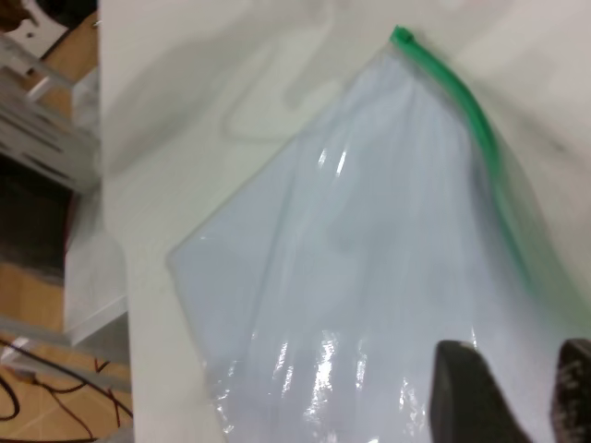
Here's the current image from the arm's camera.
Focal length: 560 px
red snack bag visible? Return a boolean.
false
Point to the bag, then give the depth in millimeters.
[369, 305], 308 millimeters
